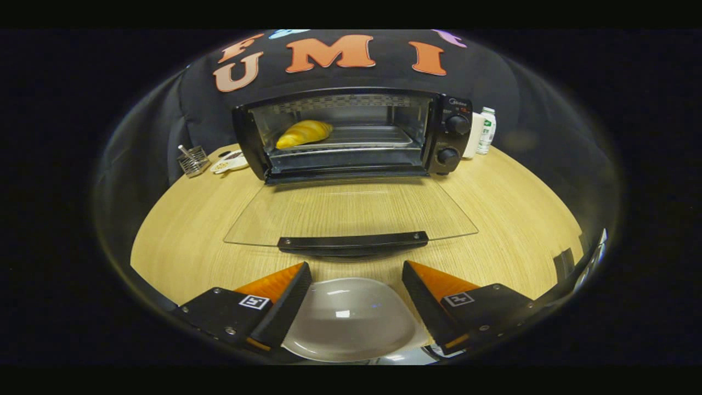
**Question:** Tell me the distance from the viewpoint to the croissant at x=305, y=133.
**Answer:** 0.278 meters.

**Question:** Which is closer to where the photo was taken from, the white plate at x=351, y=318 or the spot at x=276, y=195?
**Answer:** The white plate at x=351, y=318.

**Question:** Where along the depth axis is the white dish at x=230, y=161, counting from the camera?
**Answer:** 0.448 meters.

